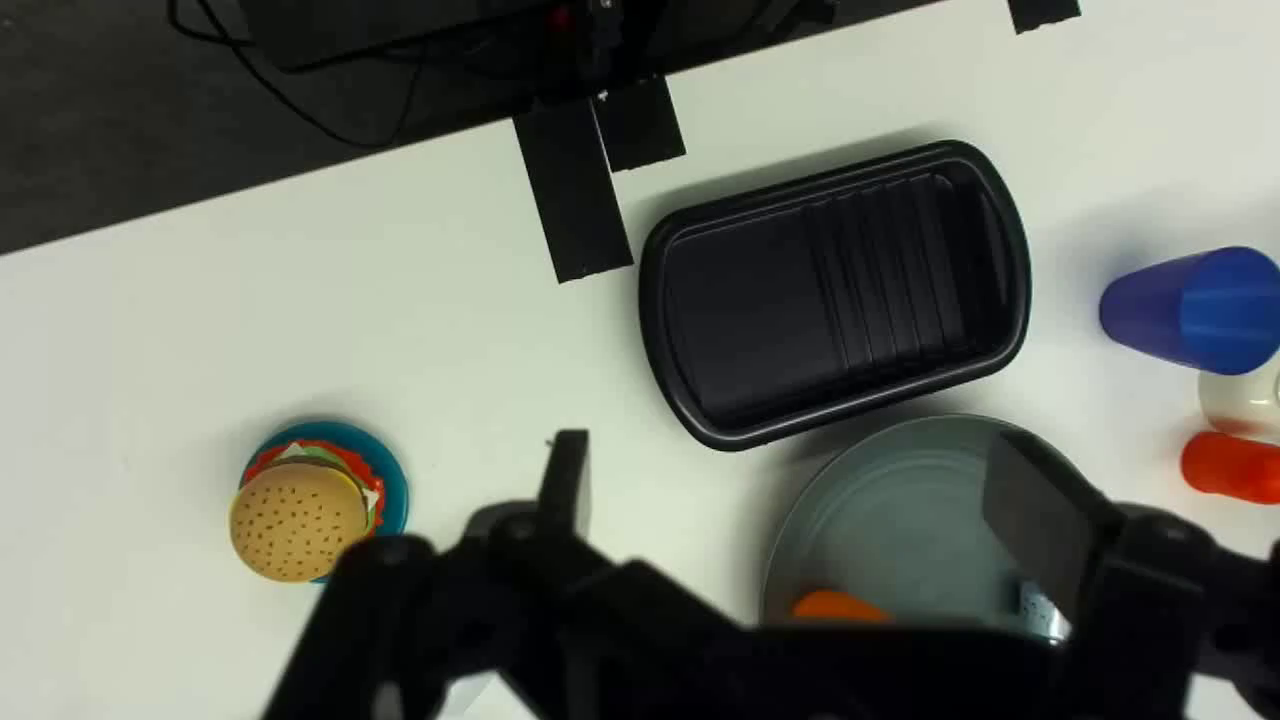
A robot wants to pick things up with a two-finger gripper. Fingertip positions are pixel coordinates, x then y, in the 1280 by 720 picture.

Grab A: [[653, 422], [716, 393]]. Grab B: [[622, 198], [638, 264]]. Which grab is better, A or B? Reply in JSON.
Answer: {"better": "A", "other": "finger_hits_object"}

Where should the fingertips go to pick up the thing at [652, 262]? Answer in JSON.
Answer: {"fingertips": [[777, 171], [808, 216]]}

